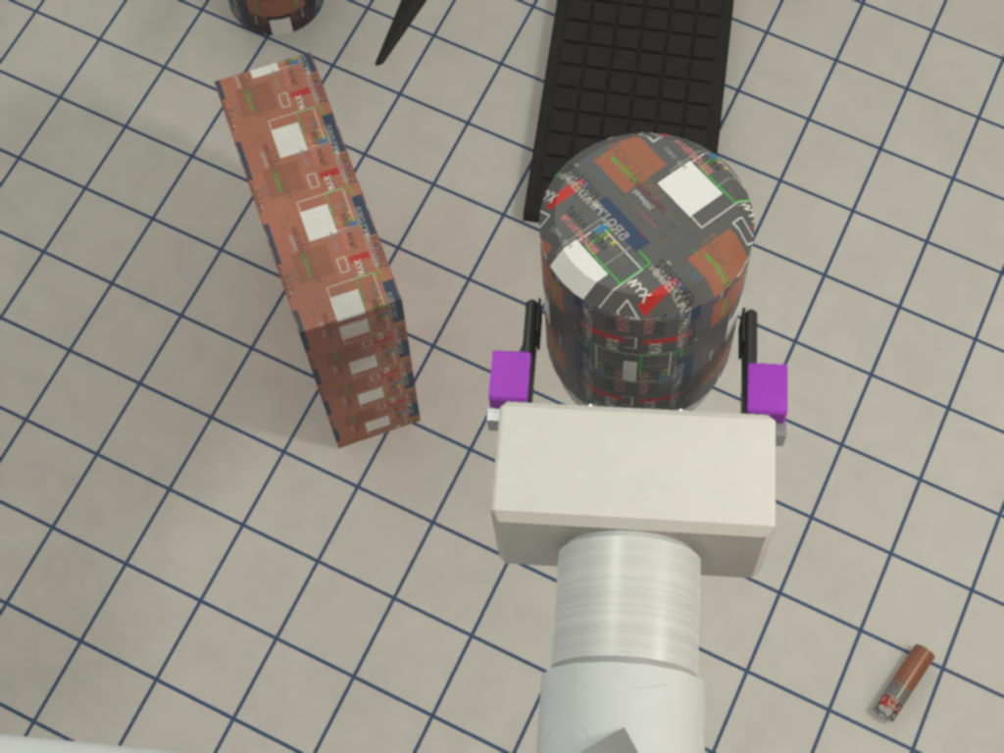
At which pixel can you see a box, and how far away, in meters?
(324,247), 0.780 meters

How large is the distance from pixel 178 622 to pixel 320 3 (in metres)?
0.462

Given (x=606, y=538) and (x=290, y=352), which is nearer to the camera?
(x=606, y=538)

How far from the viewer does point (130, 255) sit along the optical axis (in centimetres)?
100.3

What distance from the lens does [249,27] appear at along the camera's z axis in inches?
41.66

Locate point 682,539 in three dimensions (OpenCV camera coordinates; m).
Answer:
(0.066, 0.059, 0.522)

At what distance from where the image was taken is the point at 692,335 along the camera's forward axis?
540 millimetres

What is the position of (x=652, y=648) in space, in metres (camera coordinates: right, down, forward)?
(0.052, 0.094, 0.498)

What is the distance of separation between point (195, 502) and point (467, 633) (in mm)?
199

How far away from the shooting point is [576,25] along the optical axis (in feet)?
3.444

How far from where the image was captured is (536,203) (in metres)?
1.003

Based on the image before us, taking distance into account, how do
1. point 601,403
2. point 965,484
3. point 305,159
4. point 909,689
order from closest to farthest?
point 601,403, point 305,159, point 909,689, point 965,484

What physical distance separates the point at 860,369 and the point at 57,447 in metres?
0.543

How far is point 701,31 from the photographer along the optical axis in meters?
1.048

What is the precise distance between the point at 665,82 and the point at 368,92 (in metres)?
0.216

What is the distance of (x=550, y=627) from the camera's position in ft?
2.997

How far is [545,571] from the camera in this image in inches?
36.47
